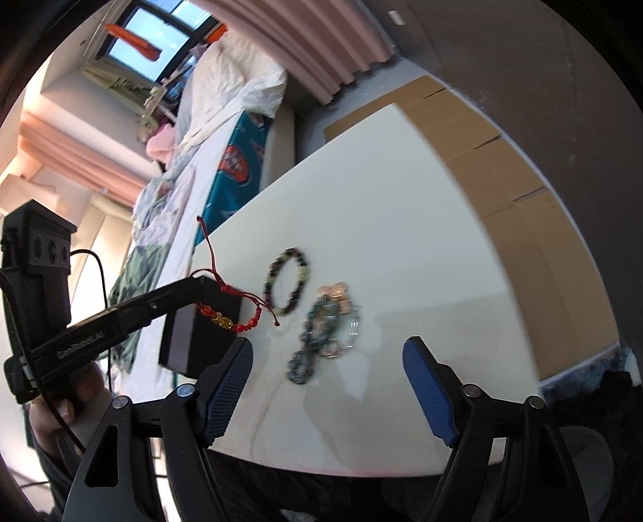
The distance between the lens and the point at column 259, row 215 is 34.2 cm.
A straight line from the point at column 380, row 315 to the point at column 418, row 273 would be 4.1 cm long.
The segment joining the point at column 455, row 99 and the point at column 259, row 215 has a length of 101.2 cm.
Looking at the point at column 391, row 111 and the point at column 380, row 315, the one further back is the point at column 391, row 111.
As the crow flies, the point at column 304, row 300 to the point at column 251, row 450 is 16.4 cm.
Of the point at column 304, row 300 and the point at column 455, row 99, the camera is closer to the point at column 304, row 300.
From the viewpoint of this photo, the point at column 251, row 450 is 19.4 cm away.
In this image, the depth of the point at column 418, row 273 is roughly 16.6 cm.
